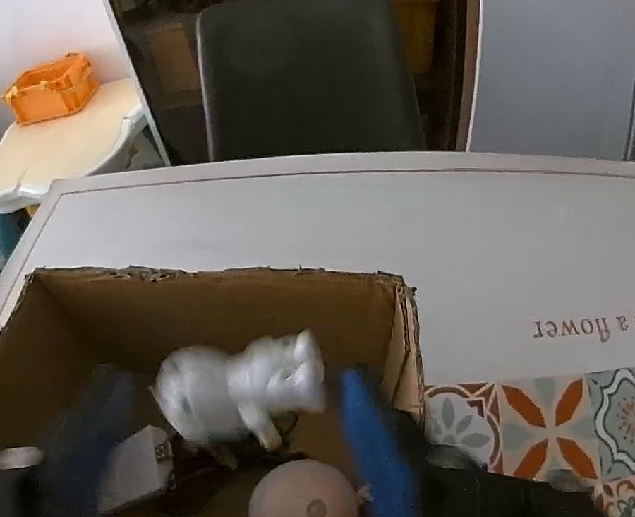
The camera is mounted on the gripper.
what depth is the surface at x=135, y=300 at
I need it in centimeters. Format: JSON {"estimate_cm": 25.0}
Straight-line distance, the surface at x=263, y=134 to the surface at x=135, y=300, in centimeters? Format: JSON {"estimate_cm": 60.2}
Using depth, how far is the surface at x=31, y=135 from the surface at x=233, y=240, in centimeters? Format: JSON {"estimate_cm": 115.9}
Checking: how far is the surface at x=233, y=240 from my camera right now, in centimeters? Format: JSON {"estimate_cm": 45.5}
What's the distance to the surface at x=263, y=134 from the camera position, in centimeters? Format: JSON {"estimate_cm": 79.4}
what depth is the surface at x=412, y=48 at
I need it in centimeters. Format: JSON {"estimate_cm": 102.6}
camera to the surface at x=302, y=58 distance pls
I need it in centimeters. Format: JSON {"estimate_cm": 72.8}
